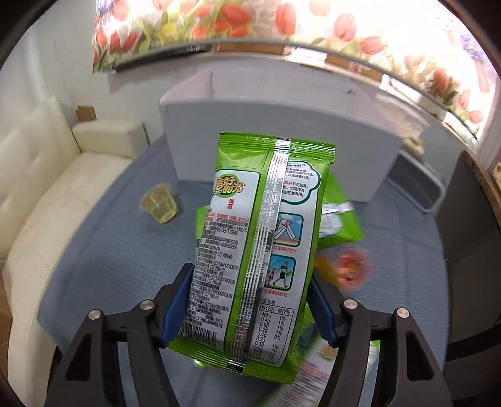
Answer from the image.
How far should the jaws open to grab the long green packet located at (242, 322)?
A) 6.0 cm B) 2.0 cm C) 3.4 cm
A) 6.0 cm
